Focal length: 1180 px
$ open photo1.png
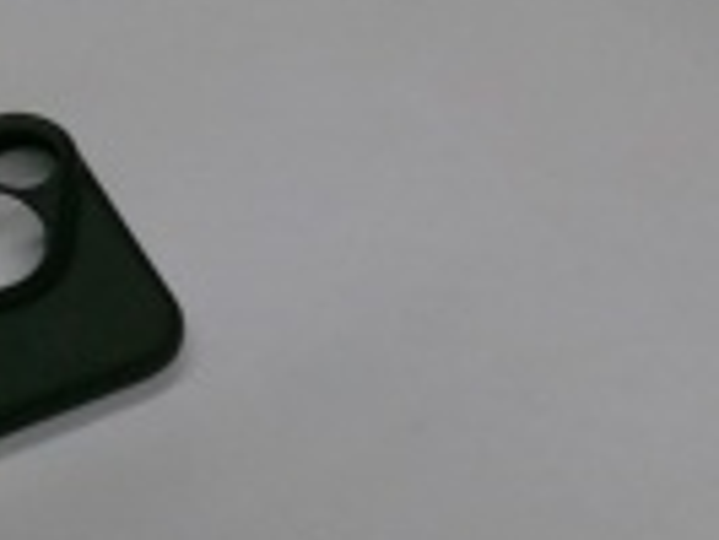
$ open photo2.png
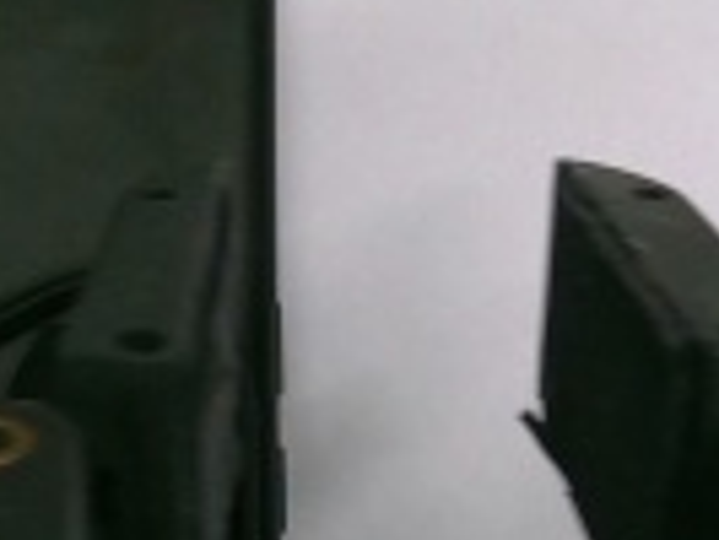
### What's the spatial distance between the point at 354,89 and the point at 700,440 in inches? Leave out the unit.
3

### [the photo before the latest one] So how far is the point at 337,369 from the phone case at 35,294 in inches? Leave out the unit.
3

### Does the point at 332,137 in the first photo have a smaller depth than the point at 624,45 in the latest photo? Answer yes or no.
No.

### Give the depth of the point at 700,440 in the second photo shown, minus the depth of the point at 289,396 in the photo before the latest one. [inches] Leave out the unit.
-7

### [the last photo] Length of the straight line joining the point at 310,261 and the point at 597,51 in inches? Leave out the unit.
2

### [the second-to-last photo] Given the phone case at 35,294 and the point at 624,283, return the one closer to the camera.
phone case at 35,294

